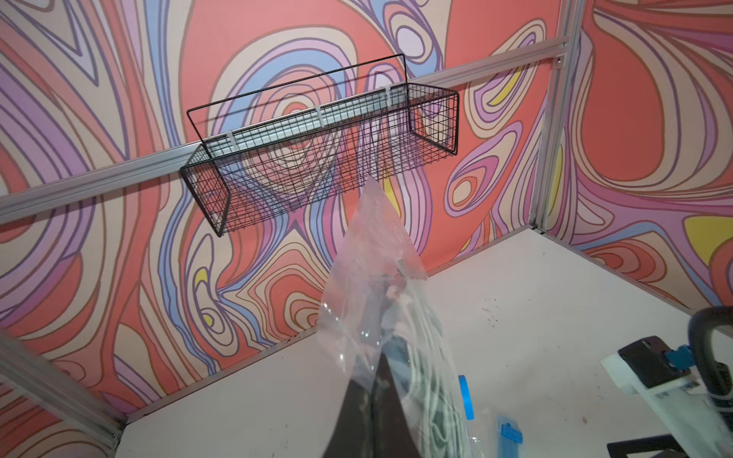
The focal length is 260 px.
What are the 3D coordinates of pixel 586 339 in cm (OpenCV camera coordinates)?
(41.5, 20.2, 48.2)

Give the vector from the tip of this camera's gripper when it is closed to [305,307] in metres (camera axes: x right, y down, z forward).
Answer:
(-0.152, 0.142, 0.545)

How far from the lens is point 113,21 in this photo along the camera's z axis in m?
0.339

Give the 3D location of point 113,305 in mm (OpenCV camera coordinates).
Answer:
(-478, 143, 482)

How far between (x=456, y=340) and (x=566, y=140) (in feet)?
1.788

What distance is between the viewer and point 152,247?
1.538 ft

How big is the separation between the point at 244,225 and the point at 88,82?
0.280 m

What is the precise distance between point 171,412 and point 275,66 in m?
0.686

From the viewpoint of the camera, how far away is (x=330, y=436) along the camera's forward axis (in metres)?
0.449

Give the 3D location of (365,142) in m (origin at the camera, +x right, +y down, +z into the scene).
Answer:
(-0.003, -0.158, 0.523)

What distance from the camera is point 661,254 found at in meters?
0.543

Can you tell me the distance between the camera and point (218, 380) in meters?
0.596

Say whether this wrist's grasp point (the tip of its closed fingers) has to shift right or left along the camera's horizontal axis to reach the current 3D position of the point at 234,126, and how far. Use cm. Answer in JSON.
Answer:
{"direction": "left", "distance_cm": 22.7}

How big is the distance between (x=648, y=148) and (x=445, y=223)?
420mm

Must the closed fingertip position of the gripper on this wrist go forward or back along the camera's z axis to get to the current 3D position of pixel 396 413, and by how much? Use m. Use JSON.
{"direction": "back", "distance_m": 0.029}

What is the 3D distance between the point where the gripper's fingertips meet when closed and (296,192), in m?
0.457

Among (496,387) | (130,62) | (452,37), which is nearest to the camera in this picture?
(130,62)

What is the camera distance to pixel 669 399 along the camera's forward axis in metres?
0.212

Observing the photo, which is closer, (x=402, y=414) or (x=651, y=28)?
(x=402, y=414)

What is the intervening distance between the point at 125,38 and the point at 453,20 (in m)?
0.532

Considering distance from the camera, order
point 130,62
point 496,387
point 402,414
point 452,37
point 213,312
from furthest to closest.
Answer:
1. point 213,312
2. point 452,37
3. point 496,387
4. point 130,62
5. point 402,414

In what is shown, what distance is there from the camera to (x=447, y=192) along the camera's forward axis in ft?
2.154

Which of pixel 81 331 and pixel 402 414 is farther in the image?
pixel 81 331

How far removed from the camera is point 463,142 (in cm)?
61.2

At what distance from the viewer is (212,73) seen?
0.397 metres

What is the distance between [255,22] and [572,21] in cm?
63.9

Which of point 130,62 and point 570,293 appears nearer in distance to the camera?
point 130,62
